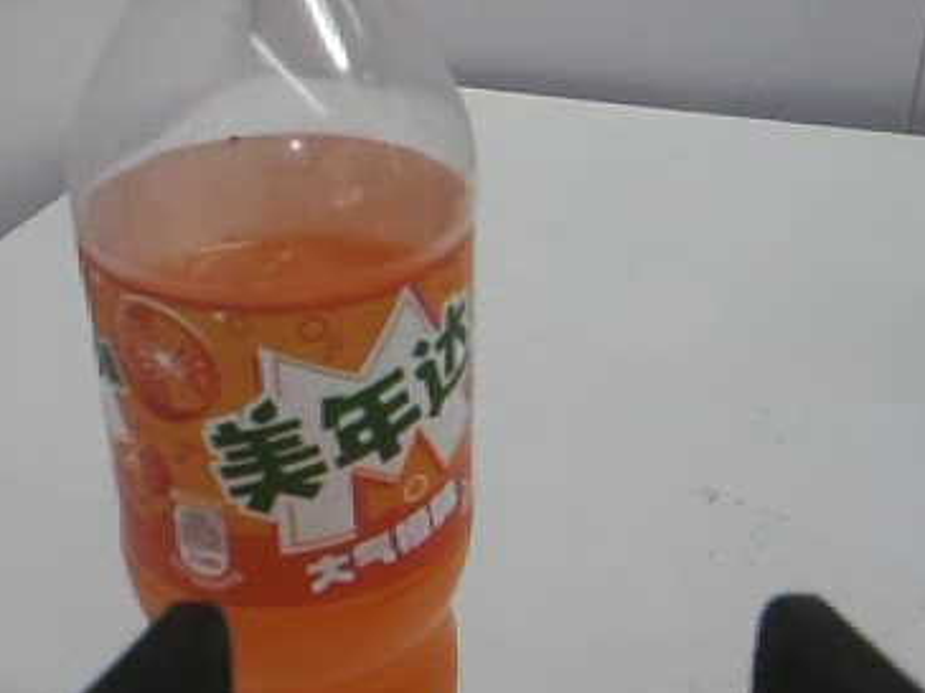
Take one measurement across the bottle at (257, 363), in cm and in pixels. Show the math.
True size ≈ 5.4 cm
Edges: (100, 363), (468, 363)
Size in the image = 468 − 100 = 368 px
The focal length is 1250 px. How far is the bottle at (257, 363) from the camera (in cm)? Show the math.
Depth = focal length × true size / size in the image = 1250 × 5.4 / 368 = 18.3 cm
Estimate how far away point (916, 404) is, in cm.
43.4
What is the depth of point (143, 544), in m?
0.19
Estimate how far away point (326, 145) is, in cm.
17.4
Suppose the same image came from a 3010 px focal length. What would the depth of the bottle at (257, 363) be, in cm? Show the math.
Depth = focal length × true size / size in the image = 3010 × 5.4 / 368 = 44.2 cm
